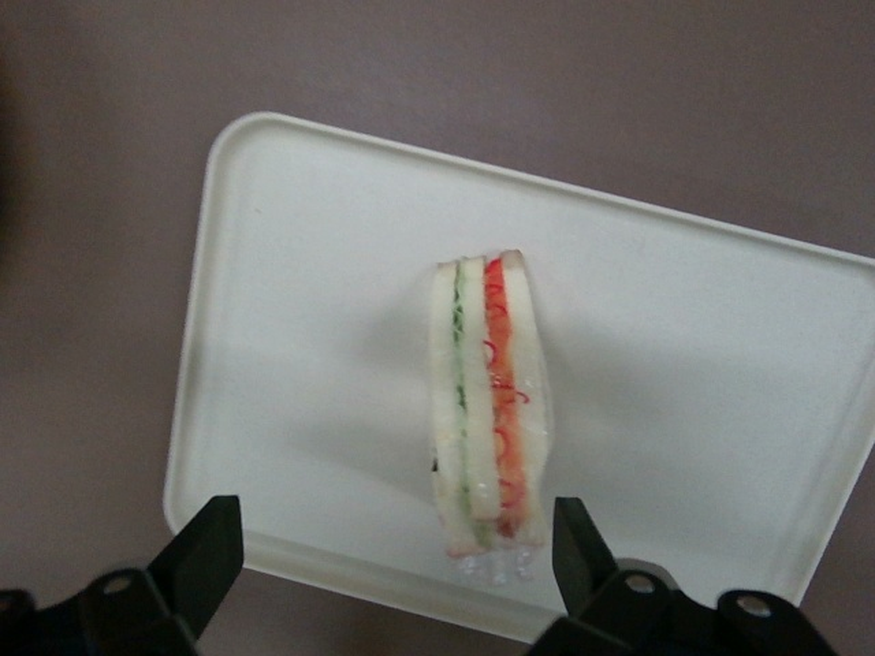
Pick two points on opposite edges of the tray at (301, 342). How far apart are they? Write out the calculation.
True size ≈ 27.1 cm
Edge pixels: (462, 625), (569, 185)
Apparent size = √((569 − 462)² + (625 − 185)²) = 453 px
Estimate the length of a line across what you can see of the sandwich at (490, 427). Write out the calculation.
True size ≈ 15.5 cm
Edge pixels: (487, 259), (494, 579)
Apparent size = √((494 − 487)² + (579 − 259)²) = 320 px
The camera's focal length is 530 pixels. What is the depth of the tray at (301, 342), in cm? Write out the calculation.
Distance from the camera = focal length × true size ÷ apparent size = 530 × 27.1 ÷ 453 = 31.7 cm
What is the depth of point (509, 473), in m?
0.217
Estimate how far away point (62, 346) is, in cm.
32.1
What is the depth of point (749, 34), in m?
0.256
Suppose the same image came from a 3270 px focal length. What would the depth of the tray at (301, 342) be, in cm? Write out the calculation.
Distance from the camera = focal length × true size ÷ apparent size = 3270 × 27.1 ÷ 453 = 195.6 cm
